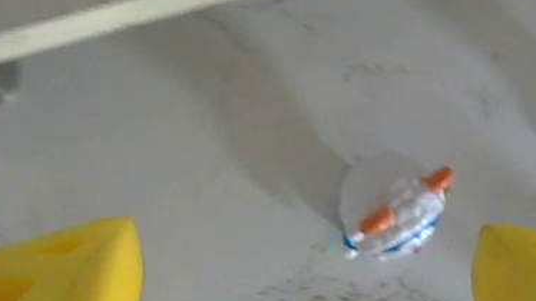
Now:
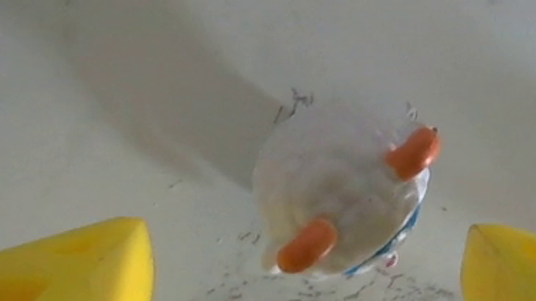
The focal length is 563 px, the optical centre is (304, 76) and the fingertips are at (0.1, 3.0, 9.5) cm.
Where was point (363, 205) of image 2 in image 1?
[409, 202]
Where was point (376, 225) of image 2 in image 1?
[416, 216]
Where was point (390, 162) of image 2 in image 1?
[425, 181]
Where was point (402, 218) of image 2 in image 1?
[430, 216]
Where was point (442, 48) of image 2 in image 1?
[454, 141]
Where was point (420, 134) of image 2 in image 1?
[443, 169]
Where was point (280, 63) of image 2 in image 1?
[350, 138]
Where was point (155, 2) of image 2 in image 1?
[278, 90]
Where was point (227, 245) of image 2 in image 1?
[303, 251]
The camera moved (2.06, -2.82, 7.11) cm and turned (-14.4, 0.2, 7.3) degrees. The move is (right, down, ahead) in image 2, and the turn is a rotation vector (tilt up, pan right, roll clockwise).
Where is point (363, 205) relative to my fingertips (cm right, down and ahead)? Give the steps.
Same point in image 1: (409, 202)
Lens distortion: small
Without the rotation = (409, 202) rotated by (14.4, -0.2, -7.3) degrees = (411, 45)
Parallax in y = 45 - 205 = -160 px
Pixels from centre = 45 - 76 = -31 px
Depth = (focal length · move down - pixels from centre · move ahead) / parallax = (563 · (-2.82) - (-31) · 7.11) / (-160) = (-1587.66 - (-220.41)) / (-160) = -1367.25 / (-160) = 8.5 cm
Right of the camera = (x - centre x) · depth / focal length = (363 - 304) · 8.5 / 563 = 0.9 cm
Down from the camera = (y - centre y) · depth / focal length = (205 - 76) · 8.5 / 563 = 1.9 cm
From the fingertips = (right, down, depth) - fingertips = (0.9, 1.9, 8.5) - (0.1, 3.0, 9.5) = (0.8, -1.1, -1.0) cm
Between the fingers? maybe
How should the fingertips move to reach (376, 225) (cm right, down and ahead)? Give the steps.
Same point in image 1: (416, 216)
Lens distortion: small
Without the rotation = (416, 216) rotated by (14.4, -0.2, -7.3) degrees = (419, 57)
Parallax in y = 57 - 225 = -168 px
Pixels from centre = 57 - 76 = -19 px
Depth = (focal length · move down - pixels from centre · move ahead) / parallax = (563 · (-2.82) - (-19) · 7.11) / (-168) = (-1587.66 - (-135.09)) / (-168) = -1452.57 / (-168) = 8.6 cm
Right of the camera = (x - centre x) · depth / focal length = (376 - 304) · 8.6 / 563 = 1.1 cm
Down from the camera = (y - centre y) · depth / focal length = (225 - 76) · 8.6 / 563 = 2.3 cm
From the fingertips = (right, down, depth) - fingertips = (1.1, 2.3, 8.6) - (0.1, 3.0, 9.5) = (1.0, -0.7, -0.9) cm
Between the fingers? yes
